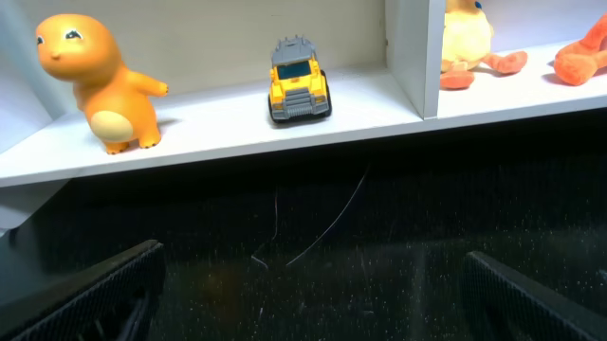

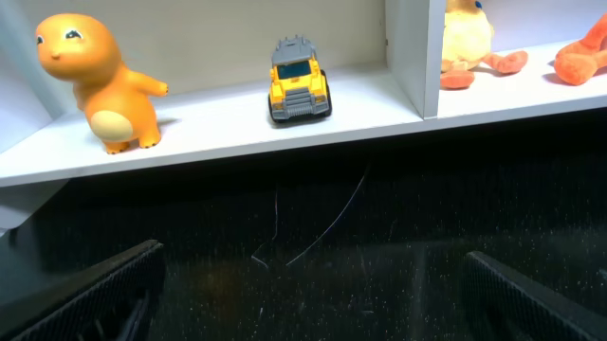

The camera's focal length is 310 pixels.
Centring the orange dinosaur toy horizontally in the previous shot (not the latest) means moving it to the left.
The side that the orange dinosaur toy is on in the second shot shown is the left.
